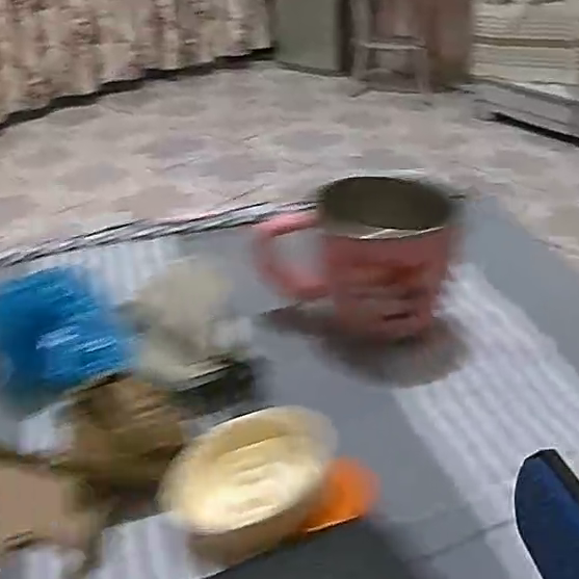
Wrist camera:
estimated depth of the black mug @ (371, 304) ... no black mug in view
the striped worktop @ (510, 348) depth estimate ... 13in
